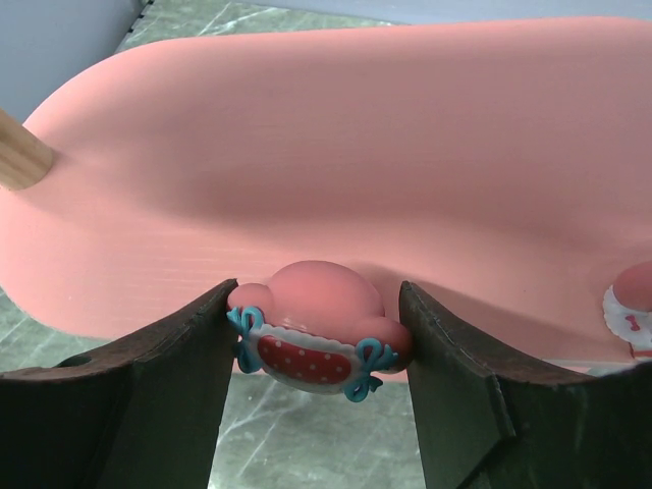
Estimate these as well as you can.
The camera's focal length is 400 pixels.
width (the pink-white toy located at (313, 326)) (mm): 55
